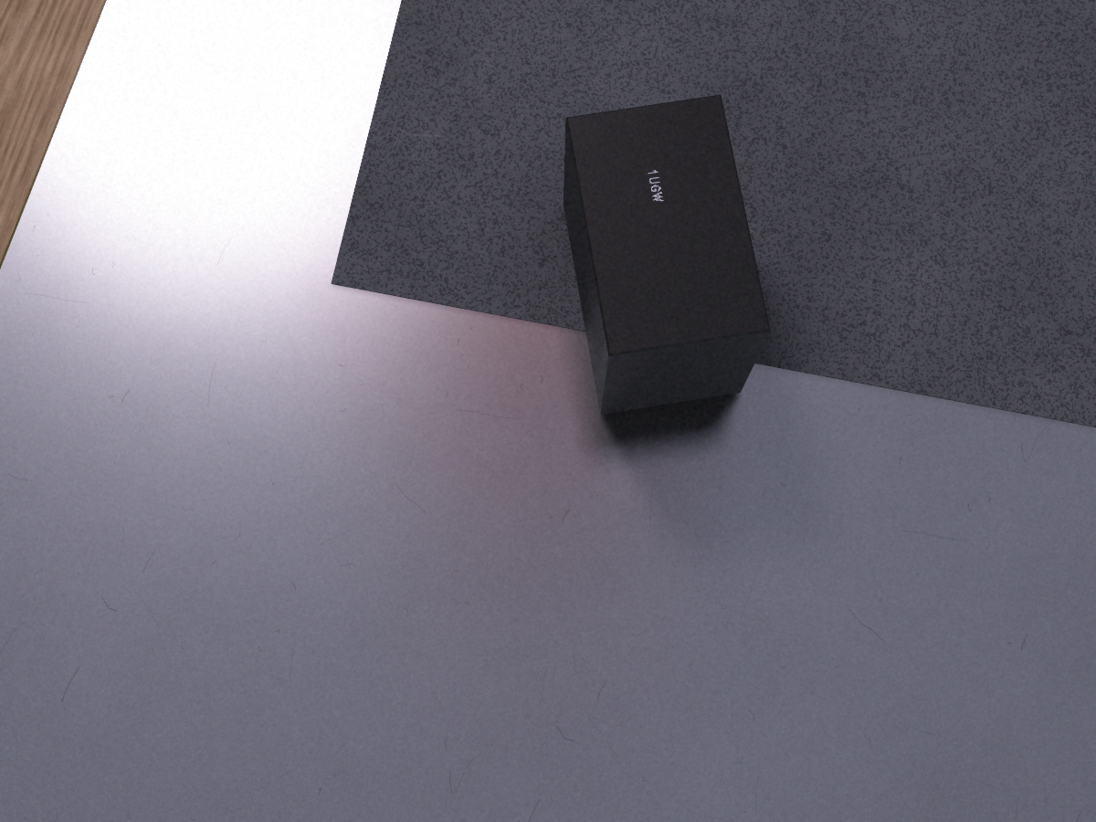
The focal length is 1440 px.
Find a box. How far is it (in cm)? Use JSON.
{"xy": [662, 254], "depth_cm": 53.6}
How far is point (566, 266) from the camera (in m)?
0.628
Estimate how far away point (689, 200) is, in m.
0.542
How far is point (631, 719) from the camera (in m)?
0.580
